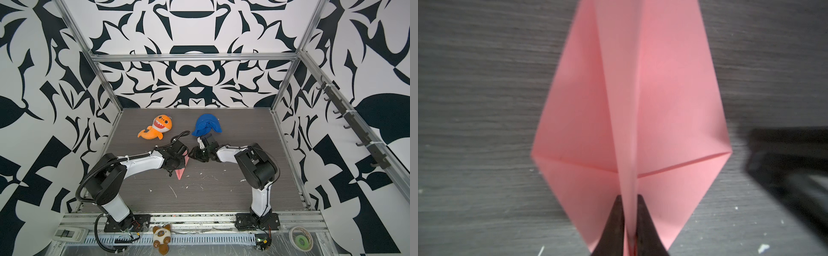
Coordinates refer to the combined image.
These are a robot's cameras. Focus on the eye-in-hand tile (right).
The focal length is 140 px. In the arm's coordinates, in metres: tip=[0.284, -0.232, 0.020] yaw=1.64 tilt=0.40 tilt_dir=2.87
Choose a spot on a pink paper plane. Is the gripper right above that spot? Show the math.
Pink paper plane: pixel (673, 99)
Where the gripper would land: (626, 205)
Error right in the image ≈ 0.032 m
Error up in the image ≈ 0.065 m
Image right, in the arm's axes = (cos(yaw), sin(yaw)) = (cos(1.64), sin(1.64)) = (-0.069, 0.998)
Image up, in the arm's axes = (-sin(yaw), cos(yaw)) = (-0.998, -0.069)
Move = error right · image right + error up · image up = 0.032 · (-0.069, 0.998) + 0.065 · (-0.998, -0.069) = (-0.067, 0.027) m
New position = tip + move = (0.284, -0.232) + (-0.067, 0.027) = (0.217, -0.205) m
Length of the move = √((-0.067)² + 0.027²) = 0.072 m
Lined up (within 0.02 m)? 0.072 ≥ 0.02, so no
